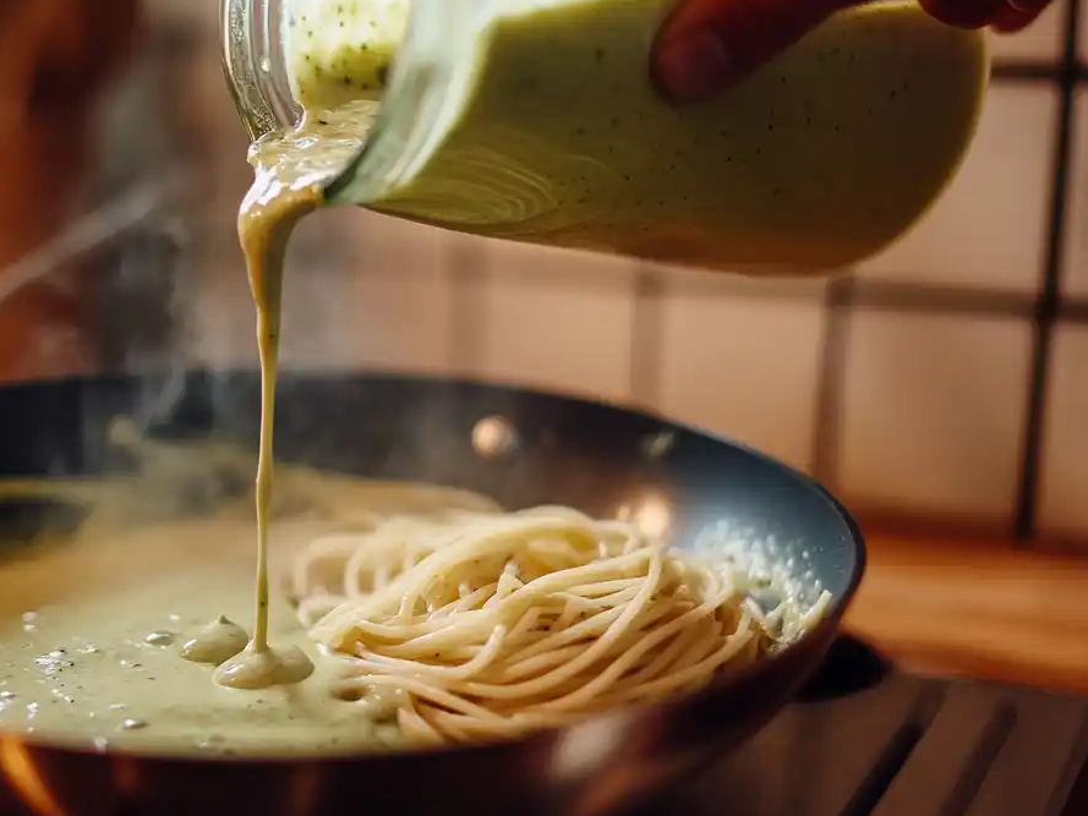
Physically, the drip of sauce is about 13.1cm in length.
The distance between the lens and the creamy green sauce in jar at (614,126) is 52.0cm.
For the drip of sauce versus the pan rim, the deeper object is the drip of sauce.
